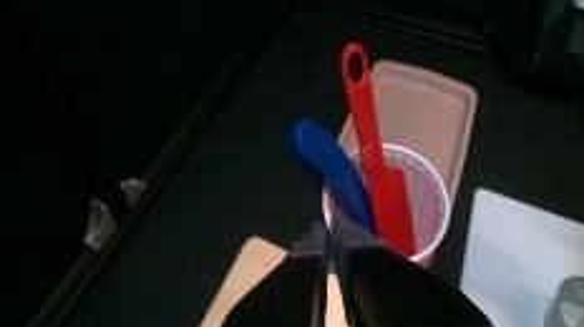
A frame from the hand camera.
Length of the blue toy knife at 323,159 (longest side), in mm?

Somewhere around 91mm.

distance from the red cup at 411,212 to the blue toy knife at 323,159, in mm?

Straight line: 104mm.

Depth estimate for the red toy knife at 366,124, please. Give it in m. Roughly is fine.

It's 0.31m away.

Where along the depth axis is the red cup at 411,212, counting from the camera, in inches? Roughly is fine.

Around 14in.

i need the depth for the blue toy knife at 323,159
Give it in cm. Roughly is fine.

About 29cm from the camera.

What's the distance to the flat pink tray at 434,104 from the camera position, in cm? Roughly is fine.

Close to 54cm.

